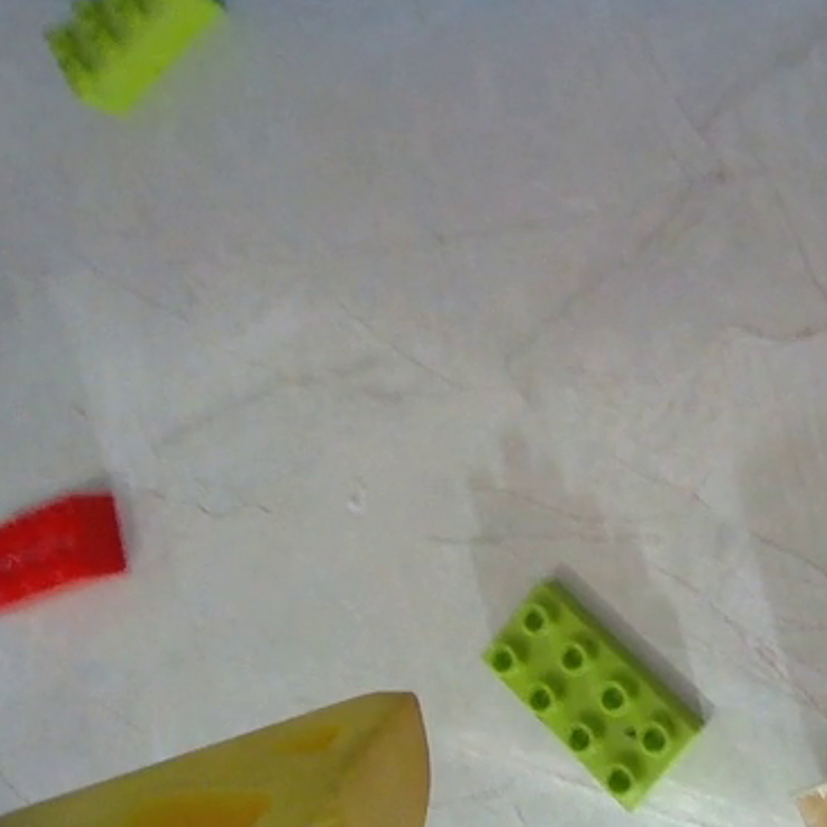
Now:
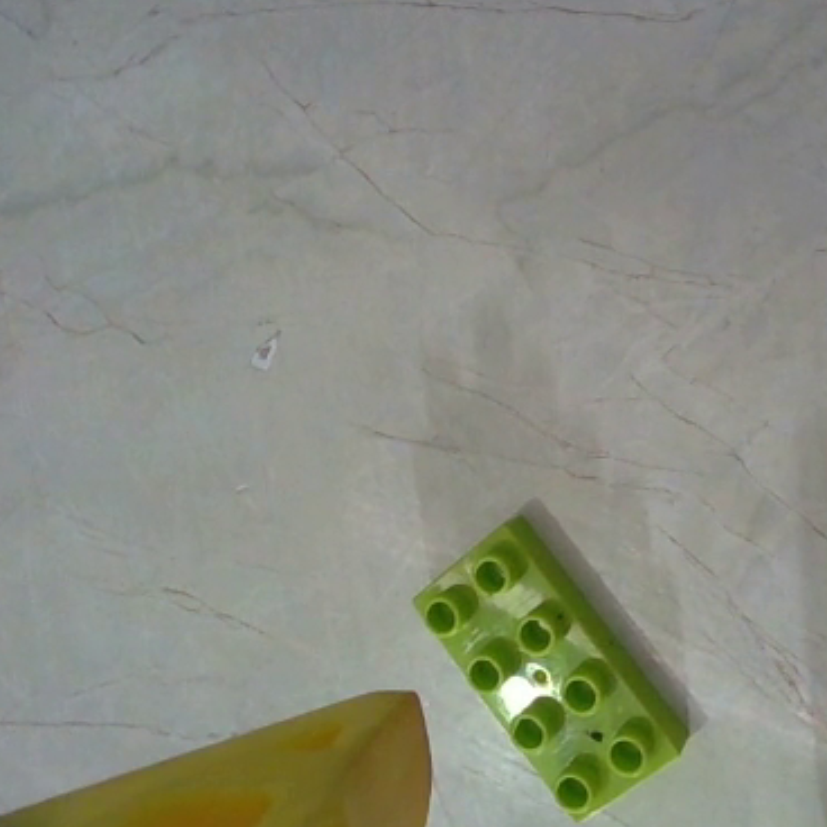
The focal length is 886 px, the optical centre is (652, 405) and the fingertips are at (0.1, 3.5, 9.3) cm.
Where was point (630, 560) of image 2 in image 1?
[636, 594]
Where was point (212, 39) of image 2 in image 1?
[301, 292]
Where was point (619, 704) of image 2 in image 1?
[644, 703]
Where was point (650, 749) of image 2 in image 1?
[672, 732]
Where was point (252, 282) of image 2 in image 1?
[342, 451]
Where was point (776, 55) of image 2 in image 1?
[669, 222]
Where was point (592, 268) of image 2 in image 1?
[575, 389]
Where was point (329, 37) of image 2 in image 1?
[377, 274]
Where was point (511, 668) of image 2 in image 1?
[559, 690]
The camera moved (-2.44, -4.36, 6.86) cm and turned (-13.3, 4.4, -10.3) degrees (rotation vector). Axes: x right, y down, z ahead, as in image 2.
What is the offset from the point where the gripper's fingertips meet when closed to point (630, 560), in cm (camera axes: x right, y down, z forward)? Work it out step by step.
Same point in image 1: (636, 594)
Lens distortion: small
Without the rotation = (636, 594) rotated by (13.3, -4.4, 10.3) degrees = (554, 375)
Parallax in y = 375 - 560 = -185 px
Pixels from centre = 375 - 405 = -30 px
Depth = (focal length · move down - pixels from centre · move ahead) / parallax = (886 · (-4.36) - (-30) · 6.86) / (-185) = (-3862.96 - (-205.8)) / (-185) = -3657.16 / (-185) = 19.8 cm
Right of the camera = (x - centre x) · depth / focal length = (630 - 652) · 19.8 / 886 = -0.5 cm
Down from the camera = (y - centre y) · depth / focal length = (560 - 405) · 19.8 / 886 = 3.5 cm
From the fingertips = (right, down, depth) - fingertips = (-0.5, 3.5, 19.8) - (0.1, 3.5, 9.3) = (-0.6, 0.0, 10.5) cm
Between the fingers? no
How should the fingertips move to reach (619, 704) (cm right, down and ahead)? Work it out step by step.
Same point in image 1: (644, 703)
Lens distortion: small
Without the rotation = (644, 703) rotated by (13.3, -4.4, 10.3) degrees = (545, 477)
Parallax in y = 477 - 704 = -227 px
Pixels from centre = 477 - 405 = 72 px
Depth = (focal length · move down - pixels from centre · move ahead) / parallax = (886 · (-4.36) - 72 · 6.86) / (-227) = (-3862.96 - 493.92) / (-227) = -4356.88 / (-227) = 19.2 cm
Right of the camera = (x - centre x) · depth / focal length = (619 - 652) · 19.2 / 886 = -0.7 cm
Down from the camera = (y - centre y) · depth / focal length = (704 - 405) · 19.2 / 886 = 6.5 cm
From the fingertips = (right, down, depth) - fingertips = (-0.7, 6.5, 19.2) - (0.1, 3.5, 9.3) = (-0.8, 3.0, 9.9) cm
Between the fingers? no
